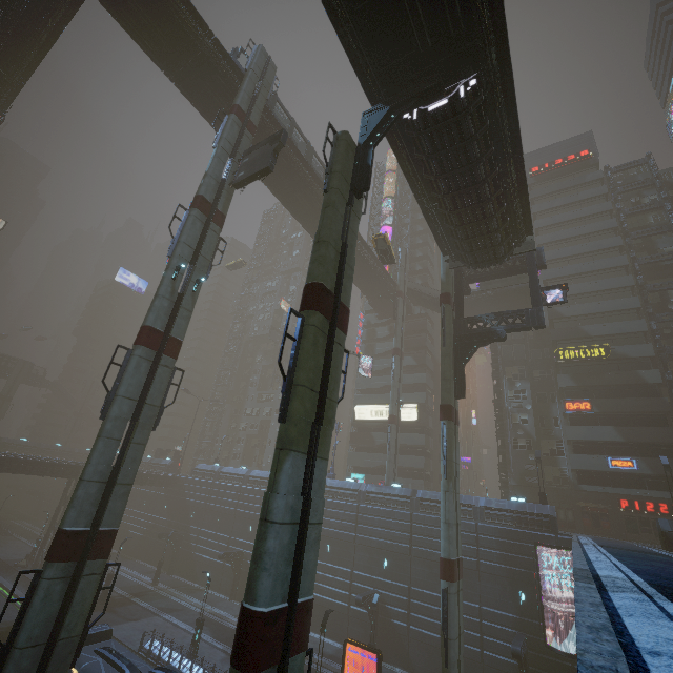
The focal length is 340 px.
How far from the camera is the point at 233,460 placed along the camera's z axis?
221ft

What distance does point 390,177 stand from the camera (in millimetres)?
74562

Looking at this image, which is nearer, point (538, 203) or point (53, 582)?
point (53, 582)

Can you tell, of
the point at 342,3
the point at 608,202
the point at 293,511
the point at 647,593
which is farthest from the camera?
the point at 608,202

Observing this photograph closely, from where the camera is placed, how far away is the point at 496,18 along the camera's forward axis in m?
12.8

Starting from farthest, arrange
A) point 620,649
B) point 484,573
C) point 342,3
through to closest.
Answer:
point 484,573 → point 342,3 → point 620,649

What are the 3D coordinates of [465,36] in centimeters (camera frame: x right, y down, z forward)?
(492, -1147, 1285)

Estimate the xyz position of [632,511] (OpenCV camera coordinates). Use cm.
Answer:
(2950, 1745, 3353)

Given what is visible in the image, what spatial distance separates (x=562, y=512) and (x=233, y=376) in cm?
6255

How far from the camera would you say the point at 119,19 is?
23984mm

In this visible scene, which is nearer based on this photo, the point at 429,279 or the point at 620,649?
the point at 620,649

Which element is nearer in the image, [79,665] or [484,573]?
[79,665]

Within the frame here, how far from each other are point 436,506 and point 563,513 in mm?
16035

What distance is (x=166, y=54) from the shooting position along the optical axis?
25.5m

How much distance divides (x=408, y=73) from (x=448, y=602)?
86.1ft

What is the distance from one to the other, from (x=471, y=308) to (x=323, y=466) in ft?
138

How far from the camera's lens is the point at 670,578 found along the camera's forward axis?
7.32 m

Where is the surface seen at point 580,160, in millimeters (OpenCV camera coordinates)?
(36056, -25976, 49625)

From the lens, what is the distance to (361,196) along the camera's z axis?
45.5 feet

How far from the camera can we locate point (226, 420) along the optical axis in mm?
72125

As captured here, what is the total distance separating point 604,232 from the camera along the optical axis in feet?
145

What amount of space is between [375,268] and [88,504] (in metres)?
39.8

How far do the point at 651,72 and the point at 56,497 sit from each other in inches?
5791
